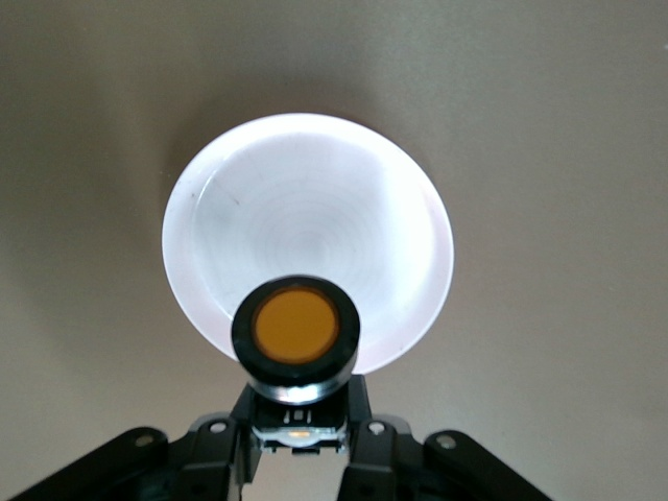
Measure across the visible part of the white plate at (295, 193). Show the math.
Actual size ≈ 18.3 cm
Opposite edges: (164, 224), (453, 256)
Size in the image = √((453 − 164)² + (256 − 224)²) = 291 px
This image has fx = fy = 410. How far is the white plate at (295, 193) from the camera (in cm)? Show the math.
Distance from the camera = focal length × actual size / size in the image = 410 × 18.3 / 291 = 25.8 cm
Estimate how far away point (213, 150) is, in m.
0.237
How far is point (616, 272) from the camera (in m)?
0.268
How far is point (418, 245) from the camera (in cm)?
25.9
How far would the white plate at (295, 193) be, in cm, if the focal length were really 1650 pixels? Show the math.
Distance from the camera = focal length × actual size / size in the image = 1650 × 18.3 / 291 = 103.8 cm
